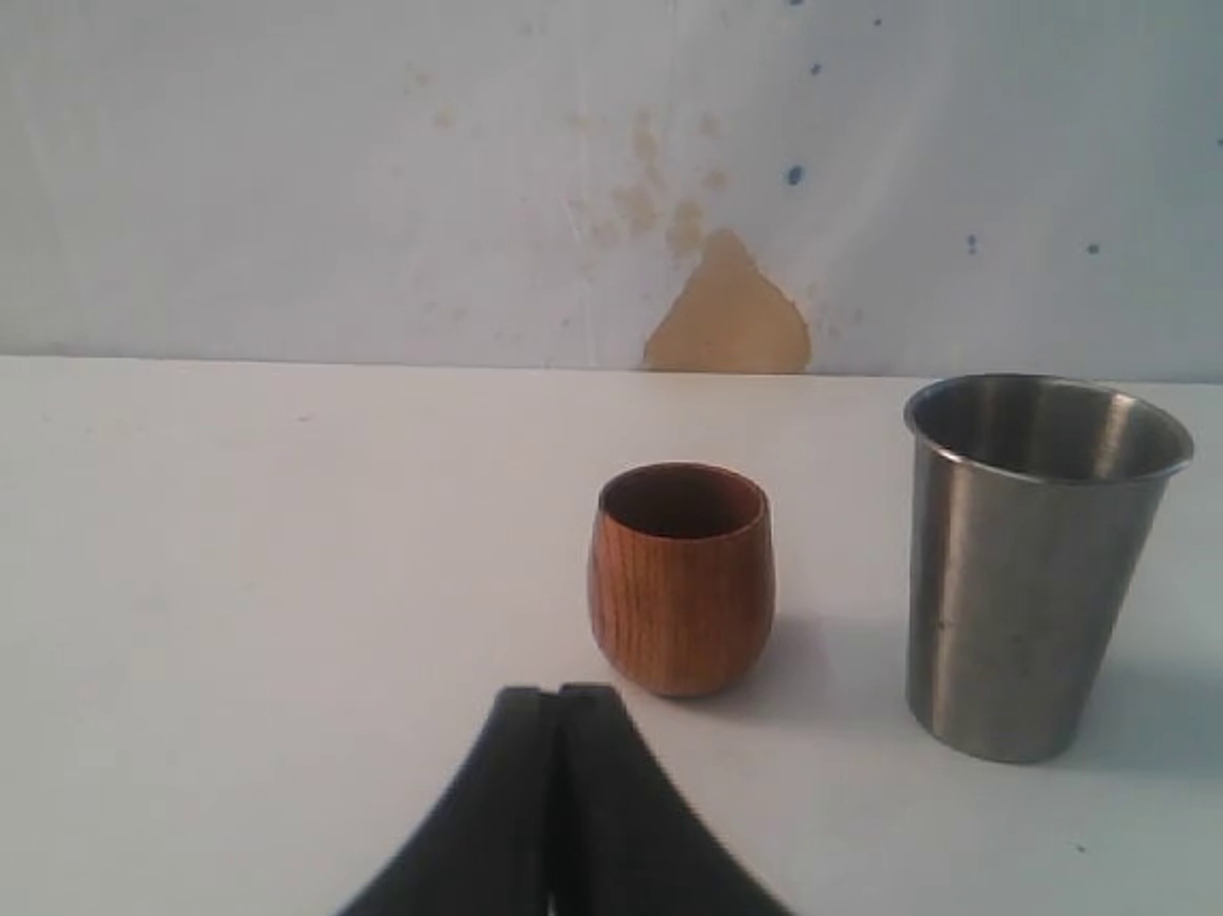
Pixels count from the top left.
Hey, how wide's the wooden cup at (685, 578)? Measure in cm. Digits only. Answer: 7.3
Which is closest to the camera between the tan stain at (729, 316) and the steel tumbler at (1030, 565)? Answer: steel tumbler
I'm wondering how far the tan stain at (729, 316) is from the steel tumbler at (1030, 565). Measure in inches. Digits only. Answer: 14.3
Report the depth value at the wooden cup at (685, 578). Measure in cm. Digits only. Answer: 39.5
